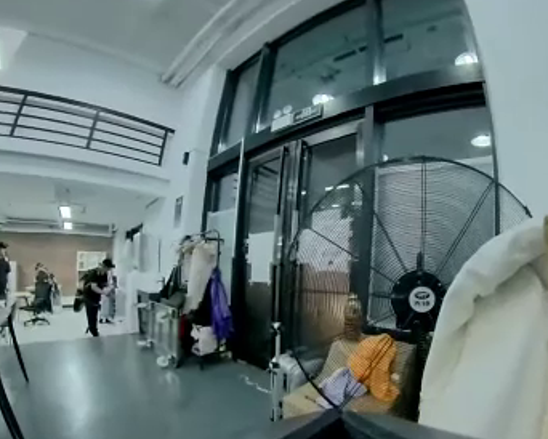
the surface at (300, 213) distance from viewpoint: 2.38 m
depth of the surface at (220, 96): 4.41 m
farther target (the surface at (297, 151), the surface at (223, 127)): the surface at (223, 127)
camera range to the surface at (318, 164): 2.38 m
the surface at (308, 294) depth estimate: 2.07 m
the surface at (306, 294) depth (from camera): 2.08 m
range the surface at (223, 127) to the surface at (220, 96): 0.65 m
